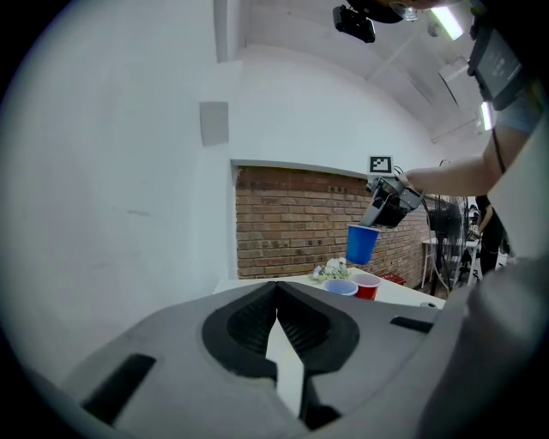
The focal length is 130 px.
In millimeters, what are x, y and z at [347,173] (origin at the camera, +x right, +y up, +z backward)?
(563, 355, -898)

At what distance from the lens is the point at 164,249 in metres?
0.322

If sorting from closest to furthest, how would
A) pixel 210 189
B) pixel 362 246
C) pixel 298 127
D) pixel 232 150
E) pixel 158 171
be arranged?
pixel 362 246 → pixel 158 171 → pixel 210 189 → pixel 232 150 → pixel 298 127

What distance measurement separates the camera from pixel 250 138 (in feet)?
2.302

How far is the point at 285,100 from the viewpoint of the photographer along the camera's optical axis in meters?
0.741

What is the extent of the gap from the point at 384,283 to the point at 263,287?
2.255 ft

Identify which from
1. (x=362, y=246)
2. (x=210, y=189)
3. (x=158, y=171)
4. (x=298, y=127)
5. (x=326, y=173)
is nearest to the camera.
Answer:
(x=362, y=246)

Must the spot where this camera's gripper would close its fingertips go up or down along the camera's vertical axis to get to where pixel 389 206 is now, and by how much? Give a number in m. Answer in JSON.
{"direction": "up", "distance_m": 0.084}

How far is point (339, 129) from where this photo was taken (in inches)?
32.31

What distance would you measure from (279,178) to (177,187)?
64.2cm

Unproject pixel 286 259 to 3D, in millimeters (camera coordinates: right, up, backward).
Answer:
(75, -277, -867)

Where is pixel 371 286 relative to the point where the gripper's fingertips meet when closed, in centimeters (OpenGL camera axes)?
(19.5, -8.9, -10.6)

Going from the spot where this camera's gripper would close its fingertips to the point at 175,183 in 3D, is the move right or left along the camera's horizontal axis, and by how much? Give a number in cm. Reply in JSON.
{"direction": "left", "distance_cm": 37.0}

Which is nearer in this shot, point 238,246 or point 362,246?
point 362,246

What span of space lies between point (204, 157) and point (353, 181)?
1.153 m

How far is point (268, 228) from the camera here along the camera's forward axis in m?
0.858

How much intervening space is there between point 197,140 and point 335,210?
1028 millimetres

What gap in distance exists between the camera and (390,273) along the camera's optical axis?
3.418ft

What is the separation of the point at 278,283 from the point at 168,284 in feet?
1.411

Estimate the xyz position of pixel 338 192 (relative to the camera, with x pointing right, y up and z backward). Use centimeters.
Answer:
(51.5, 21.9, -98.3)

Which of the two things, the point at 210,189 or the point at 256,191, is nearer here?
the point at 210,189

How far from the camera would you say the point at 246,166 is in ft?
2.796

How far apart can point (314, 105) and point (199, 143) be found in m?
0.873

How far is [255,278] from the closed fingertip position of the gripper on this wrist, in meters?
0.802

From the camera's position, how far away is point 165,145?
30.7 centimetres

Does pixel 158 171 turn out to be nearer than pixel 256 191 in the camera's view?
Yes

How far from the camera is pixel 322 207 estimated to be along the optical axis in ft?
3.107
